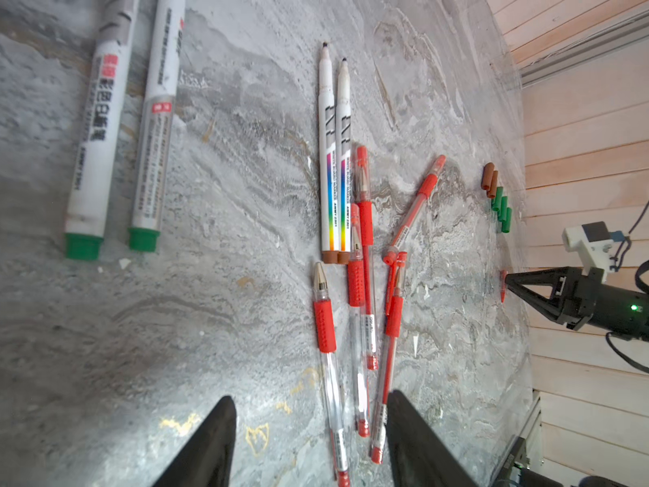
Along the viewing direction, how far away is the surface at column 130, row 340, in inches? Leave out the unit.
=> 3.9
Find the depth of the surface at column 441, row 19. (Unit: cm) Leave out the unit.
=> 32.6
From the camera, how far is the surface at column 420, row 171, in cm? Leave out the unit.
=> 27.3
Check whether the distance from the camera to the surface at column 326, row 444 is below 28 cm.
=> Yes.
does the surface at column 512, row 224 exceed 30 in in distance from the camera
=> No.
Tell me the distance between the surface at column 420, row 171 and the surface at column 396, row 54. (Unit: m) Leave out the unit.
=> 0.099
